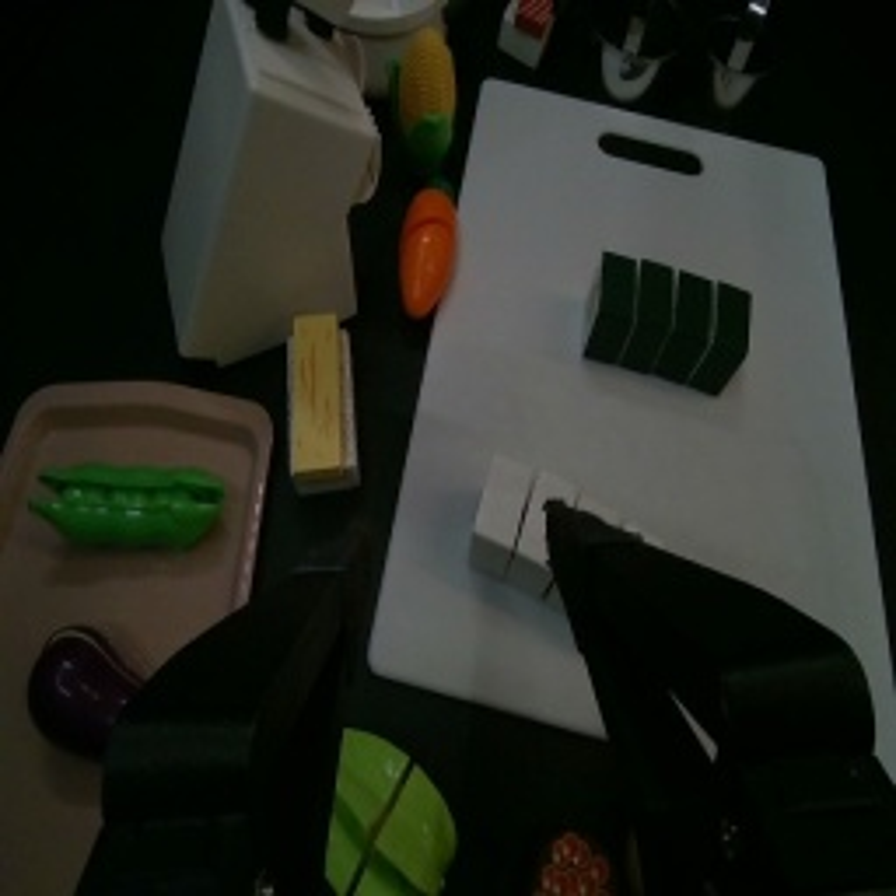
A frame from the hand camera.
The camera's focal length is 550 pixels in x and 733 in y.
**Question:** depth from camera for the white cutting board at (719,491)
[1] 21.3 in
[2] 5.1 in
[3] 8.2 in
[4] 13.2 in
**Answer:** [4]

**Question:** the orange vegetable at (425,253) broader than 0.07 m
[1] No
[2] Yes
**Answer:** [1]

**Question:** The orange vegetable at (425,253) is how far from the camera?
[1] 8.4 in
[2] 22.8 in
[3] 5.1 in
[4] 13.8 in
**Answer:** [4]

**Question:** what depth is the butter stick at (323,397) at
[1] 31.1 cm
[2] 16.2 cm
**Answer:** [1]

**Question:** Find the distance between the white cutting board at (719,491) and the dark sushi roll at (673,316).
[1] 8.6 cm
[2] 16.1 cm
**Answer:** [1]

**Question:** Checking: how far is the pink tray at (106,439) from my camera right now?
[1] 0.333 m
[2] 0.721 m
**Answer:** [1]

